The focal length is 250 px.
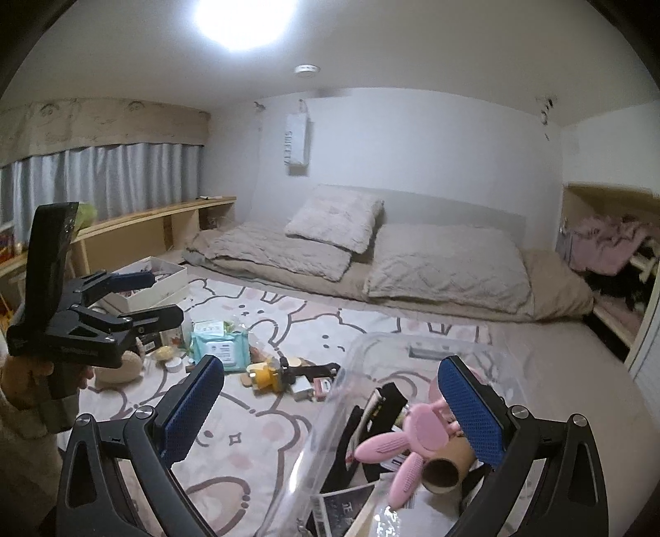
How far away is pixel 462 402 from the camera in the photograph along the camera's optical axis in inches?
3.20

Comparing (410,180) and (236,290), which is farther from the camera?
(410,180)

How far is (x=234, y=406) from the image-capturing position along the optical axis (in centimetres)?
45.9

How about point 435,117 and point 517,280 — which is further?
point 435,117

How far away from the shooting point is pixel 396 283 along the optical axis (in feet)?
3.03

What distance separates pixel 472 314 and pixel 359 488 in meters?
0.79

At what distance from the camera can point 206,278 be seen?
3.438 ft

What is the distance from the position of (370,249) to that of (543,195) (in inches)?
40.24

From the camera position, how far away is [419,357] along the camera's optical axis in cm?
38.8

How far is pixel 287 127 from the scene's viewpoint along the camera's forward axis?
44.70 inches

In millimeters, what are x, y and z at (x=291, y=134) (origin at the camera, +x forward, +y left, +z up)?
(1148, 214, 772)

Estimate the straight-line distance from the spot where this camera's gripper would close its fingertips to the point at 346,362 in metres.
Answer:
0.21

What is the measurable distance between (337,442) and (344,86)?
1462 millimetres

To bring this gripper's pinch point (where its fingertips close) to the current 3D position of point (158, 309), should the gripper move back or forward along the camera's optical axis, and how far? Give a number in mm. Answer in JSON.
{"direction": "forward", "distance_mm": 23}

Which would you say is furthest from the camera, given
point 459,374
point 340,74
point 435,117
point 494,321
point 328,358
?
point 435,117

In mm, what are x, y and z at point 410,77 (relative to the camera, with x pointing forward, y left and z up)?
(853, -362, 960)

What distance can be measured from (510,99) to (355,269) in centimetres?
117.6

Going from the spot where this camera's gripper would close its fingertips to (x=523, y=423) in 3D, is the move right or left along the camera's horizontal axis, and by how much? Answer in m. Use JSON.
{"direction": "right", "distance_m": 0.060}

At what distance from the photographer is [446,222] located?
1185 millimetres

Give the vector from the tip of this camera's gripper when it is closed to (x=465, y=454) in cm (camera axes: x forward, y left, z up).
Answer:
(5.3, -12.8, -13.0)

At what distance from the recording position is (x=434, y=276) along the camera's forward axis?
2.935 ft

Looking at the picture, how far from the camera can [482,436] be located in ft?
0.21

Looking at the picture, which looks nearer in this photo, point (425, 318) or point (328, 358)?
point (328, 358)

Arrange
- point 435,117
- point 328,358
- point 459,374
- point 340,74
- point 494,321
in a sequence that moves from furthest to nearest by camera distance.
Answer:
point 435,117, point 340,74, point 494,321, point 328,358, point 459,374

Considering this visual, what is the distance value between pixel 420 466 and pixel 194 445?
38.4 centimetres

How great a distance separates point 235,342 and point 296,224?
704 millimetres

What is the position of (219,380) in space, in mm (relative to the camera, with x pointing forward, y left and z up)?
(100, 51, -43)
